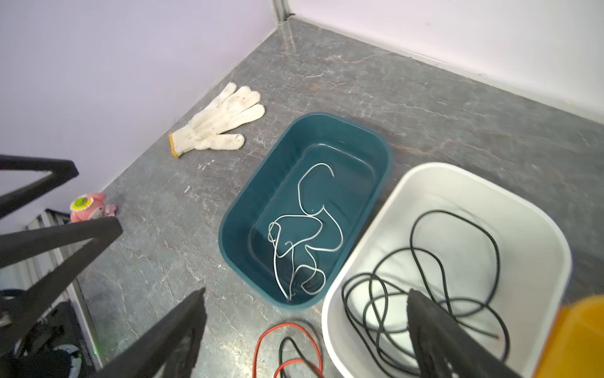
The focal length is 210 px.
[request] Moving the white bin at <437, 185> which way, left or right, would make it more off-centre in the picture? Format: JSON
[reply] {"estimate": "right"}
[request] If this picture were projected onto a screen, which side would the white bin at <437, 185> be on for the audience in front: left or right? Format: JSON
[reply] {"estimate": "right"}
